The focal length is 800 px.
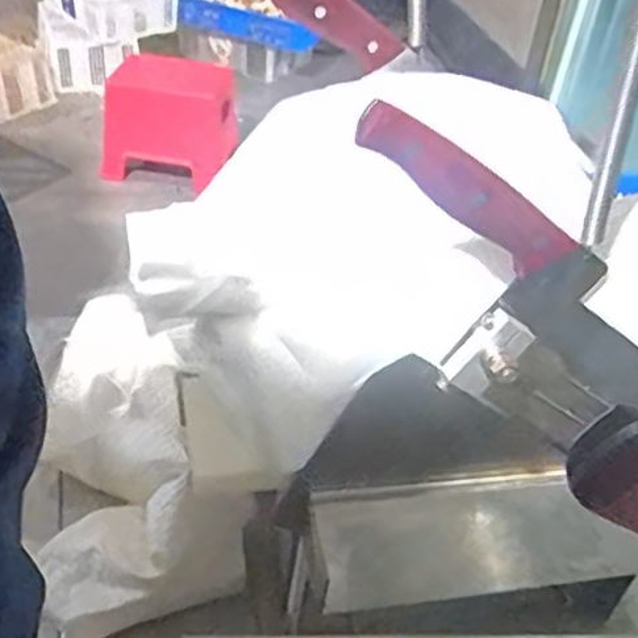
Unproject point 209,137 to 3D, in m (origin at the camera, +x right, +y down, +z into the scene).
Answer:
(-0.301, -0.500, 2.204)

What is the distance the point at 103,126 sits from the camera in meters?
2.304

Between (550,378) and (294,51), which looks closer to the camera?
(550,378)

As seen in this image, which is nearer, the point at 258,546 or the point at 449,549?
the point at 449,549

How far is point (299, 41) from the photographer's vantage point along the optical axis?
2536 millimetres

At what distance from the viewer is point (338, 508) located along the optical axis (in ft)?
1.522

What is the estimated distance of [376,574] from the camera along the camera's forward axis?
18.45 inches

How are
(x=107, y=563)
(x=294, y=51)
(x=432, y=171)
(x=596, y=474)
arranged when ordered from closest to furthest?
(x=596, y=474) < (x=432, y=171) < (x=107, y=563) < (x=294, y=51)

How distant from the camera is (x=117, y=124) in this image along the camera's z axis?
2.294 m

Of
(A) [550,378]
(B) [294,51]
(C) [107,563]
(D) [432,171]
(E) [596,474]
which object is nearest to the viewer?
(E) [596,474]

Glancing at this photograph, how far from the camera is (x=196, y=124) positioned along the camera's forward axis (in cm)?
222.1

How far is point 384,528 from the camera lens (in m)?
0.467

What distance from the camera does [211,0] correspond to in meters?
2.613

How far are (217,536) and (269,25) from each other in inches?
90.24

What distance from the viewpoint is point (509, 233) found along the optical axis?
0.383 metres

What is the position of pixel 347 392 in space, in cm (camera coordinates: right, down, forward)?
(1.5, 3.8, 41.3)

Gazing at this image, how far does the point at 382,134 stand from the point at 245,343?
134mm

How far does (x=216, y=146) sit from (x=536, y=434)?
6.053ft

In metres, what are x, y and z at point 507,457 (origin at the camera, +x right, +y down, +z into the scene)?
(0.115, 0.085, 0.488)

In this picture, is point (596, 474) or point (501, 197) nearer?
point (596, 474)

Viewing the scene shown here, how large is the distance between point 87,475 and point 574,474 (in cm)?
53.6

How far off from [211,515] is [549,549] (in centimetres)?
24.1

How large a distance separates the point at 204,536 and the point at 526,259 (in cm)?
32.4
